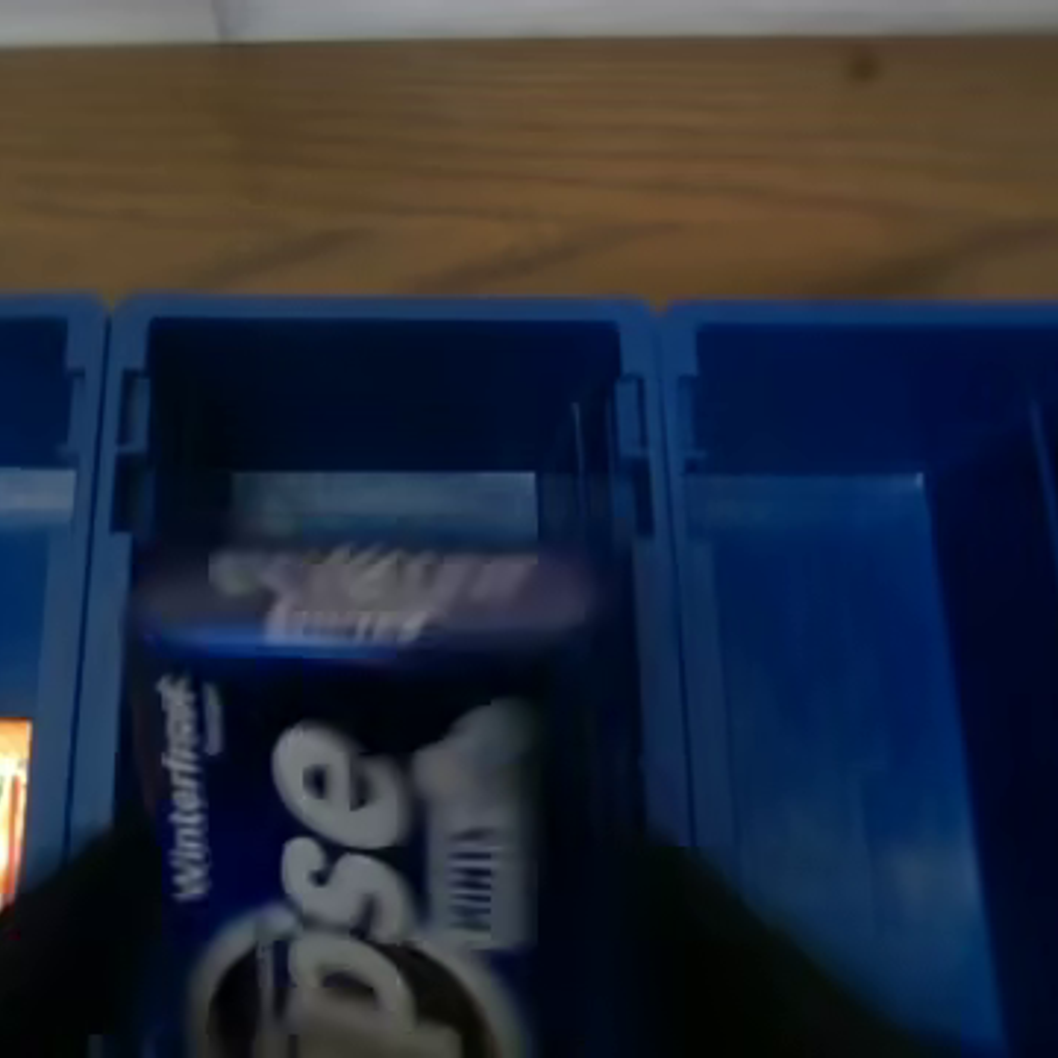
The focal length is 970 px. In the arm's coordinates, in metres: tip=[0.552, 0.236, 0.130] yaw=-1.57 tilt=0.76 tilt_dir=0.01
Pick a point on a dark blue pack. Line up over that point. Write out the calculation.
Dark blue pack: at (371, 853)
Spot straight below the gripper: (394, 833)
Error right in the picture ≈ -0.002 m
Error up in the picture ≈ -0.001 m
Picture right, in the arm's axes = (cos(yaw), sin(yaw)) = (cos(-1.57), sin(-1.57)) = (0.001, -1.000)
Picture up, in the arm's axes = (-sin(yaw), cos(yaw)) = (1.000, 0.001)
Move = error right × picture right + error up × picture up = -0.002 × (0.001, -1.000) + (-0.001) × (1.000, 0.001) = (-0.001, 0.002) m
Goal = tip + move = (0.552, 0.236) + (-0.001, 0.002) = (0.551, 0.238) m
Distance to move = √((-0.001)² + 0.002²) = 0.002 m
Lined up before the move (within 0.02 m)? 0.002 < 0.02, so yes
